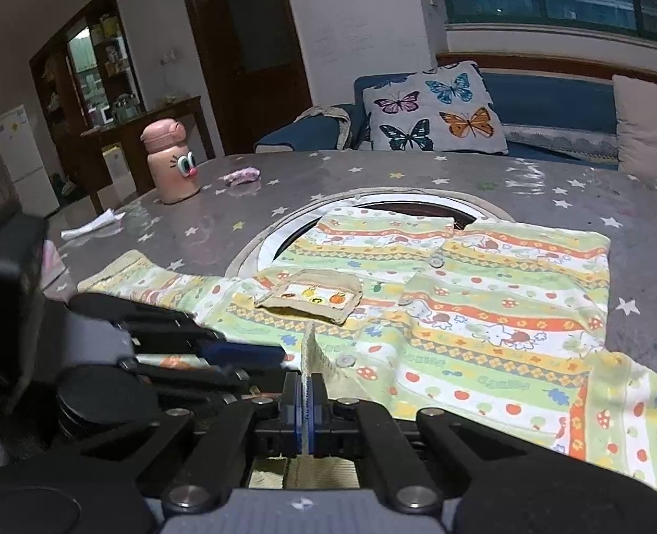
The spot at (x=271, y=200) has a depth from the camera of 0.6 metres.
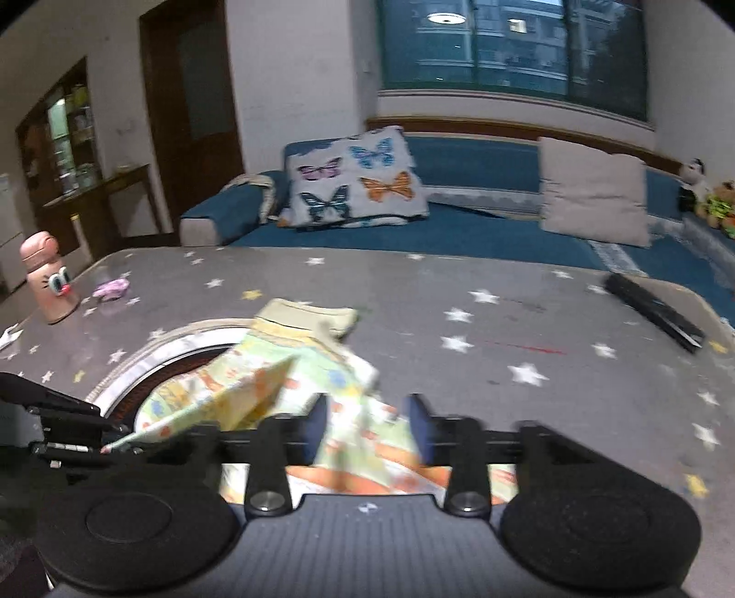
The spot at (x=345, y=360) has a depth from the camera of 0.3 metres.
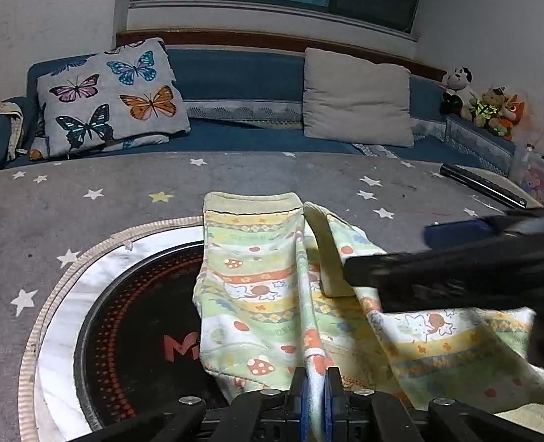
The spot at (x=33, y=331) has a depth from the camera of 0.2 metres.
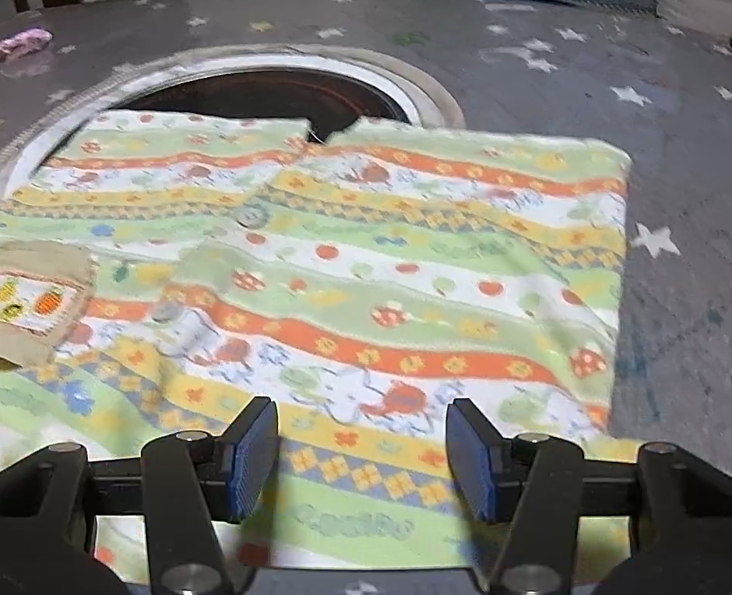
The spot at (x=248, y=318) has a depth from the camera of 0.2 metres.
